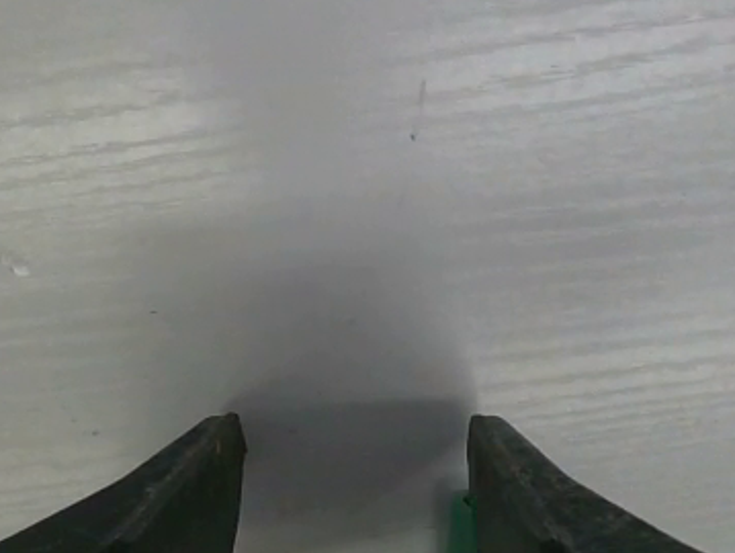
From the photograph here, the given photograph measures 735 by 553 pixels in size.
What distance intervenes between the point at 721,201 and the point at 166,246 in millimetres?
101

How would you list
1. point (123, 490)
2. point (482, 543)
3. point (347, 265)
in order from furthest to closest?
point (347, 265), point (482, 543), point (123, 490)

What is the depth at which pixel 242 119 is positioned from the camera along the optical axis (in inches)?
5.44

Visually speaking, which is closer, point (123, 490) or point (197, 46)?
point (123, 490)

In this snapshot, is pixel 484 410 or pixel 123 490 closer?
pixel 123 490

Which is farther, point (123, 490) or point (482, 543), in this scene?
point (482, 543)

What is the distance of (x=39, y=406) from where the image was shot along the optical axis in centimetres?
14.5

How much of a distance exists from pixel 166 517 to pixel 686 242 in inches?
4.14

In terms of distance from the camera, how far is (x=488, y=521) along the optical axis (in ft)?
0.376

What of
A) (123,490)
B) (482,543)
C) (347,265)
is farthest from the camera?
(347,265)

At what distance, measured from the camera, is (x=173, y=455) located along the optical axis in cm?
11.6

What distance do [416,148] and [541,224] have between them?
27mm

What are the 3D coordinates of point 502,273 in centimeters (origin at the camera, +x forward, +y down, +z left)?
(14.7, 0.0, -2.5)

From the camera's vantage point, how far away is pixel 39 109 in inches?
5.33

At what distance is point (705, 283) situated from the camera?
150mm

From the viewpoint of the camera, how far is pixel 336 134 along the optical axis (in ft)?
0.459

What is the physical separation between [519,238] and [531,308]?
13mm

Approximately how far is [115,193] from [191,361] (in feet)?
0.106

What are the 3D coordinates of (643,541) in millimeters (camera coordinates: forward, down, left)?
(82, 28, -29)

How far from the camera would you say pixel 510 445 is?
0.391ft

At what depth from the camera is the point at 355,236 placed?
0.144 meters

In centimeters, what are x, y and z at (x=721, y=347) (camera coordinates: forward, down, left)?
(15.3, 1.4, -6.9)

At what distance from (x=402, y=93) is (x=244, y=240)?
37 mm
